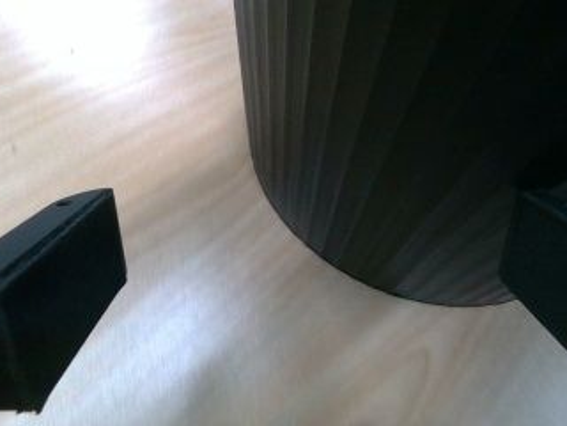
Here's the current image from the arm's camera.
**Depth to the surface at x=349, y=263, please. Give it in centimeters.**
16.3 centimeters, roughly.

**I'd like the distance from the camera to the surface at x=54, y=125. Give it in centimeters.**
21.0 centimeters.

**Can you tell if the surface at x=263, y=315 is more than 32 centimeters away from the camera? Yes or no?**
No.

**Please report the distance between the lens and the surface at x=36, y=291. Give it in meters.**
Approximately 0.061 meters.

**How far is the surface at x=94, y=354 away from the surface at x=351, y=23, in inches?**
Roughly 5.9 inches.

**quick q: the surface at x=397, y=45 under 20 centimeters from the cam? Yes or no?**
Yes.

